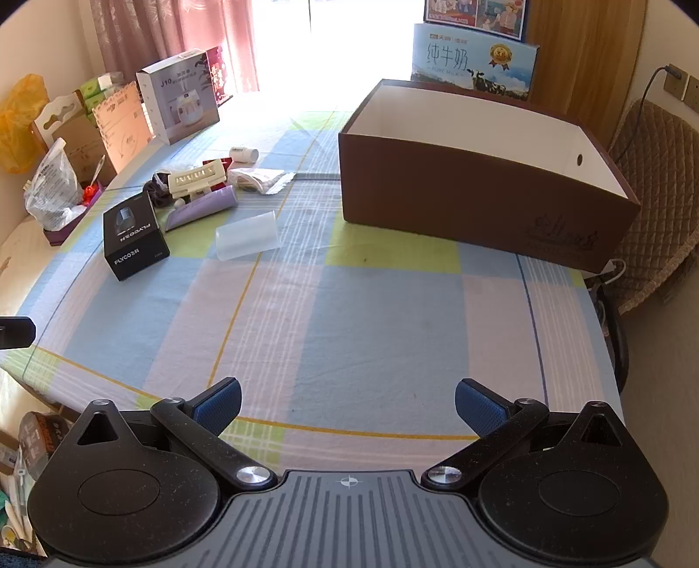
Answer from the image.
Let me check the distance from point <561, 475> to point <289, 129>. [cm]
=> 64.9
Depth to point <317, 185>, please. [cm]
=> 44.1
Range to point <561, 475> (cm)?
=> 4.9
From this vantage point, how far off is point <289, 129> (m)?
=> 0.560
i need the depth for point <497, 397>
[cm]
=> 10.2
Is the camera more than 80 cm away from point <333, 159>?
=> No.
